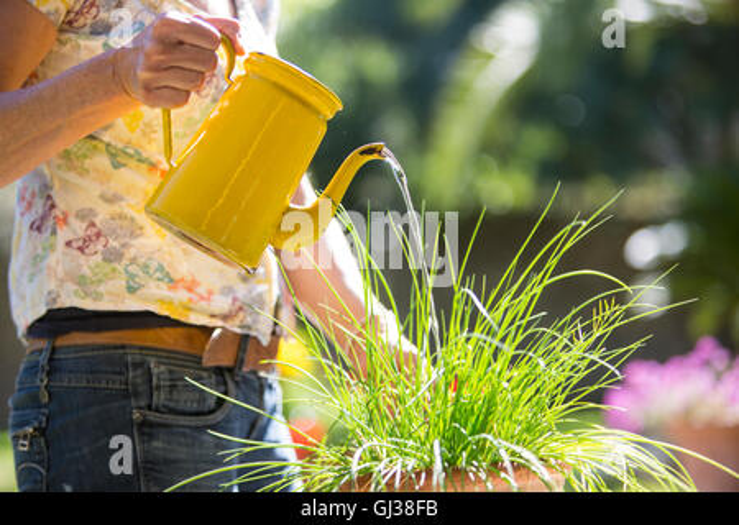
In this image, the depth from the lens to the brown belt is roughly 6.0 feet.
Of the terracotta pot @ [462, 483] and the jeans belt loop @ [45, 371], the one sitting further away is the jeans belt loop.
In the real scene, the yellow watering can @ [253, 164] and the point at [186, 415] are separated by 1.2 feet, point to point.
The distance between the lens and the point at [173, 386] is 5.9 feet.
